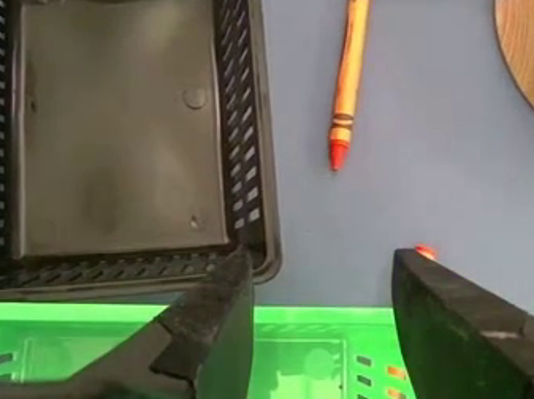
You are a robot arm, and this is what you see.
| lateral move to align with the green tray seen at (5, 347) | left: 10 cm |
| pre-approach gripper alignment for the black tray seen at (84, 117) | left: 9 cm, up: 1 cm |
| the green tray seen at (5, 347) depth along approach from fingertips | 6 cm |
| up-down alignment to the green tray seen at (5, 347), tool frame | down: 6 cm |
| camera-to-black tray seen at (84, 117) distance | 21 cm |
